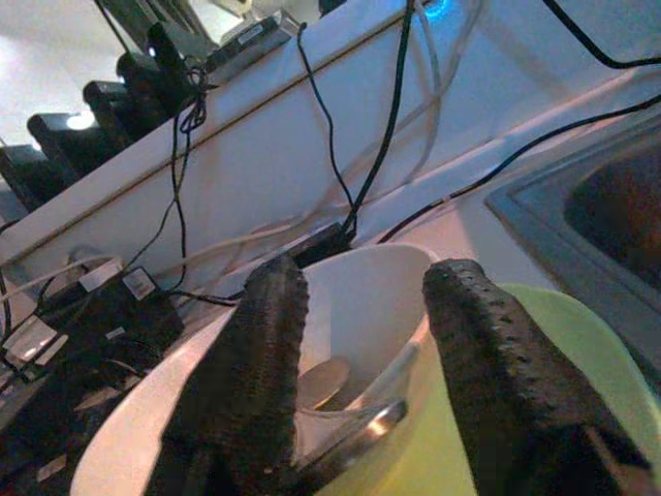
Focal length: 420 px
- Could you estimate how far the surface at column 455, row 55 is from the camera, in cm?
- 42.1cm.
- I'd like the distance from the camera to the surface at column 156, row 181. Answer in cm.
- 52.4cm.
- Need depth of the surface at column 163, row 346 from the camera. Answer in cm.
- 50.6cm.
